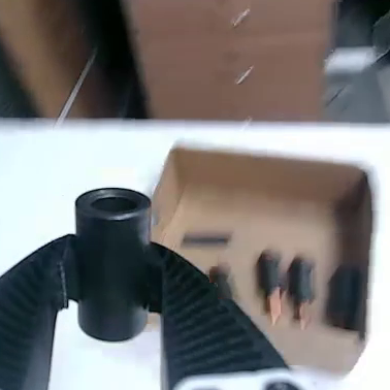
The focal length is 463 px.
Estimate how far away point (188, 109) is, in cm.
174.6
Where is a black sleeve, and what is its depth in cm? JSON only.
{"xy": [114, 247], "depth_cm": 12.7}
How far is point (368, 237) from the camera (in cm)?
39.4
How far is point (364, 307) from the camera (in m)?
0.35
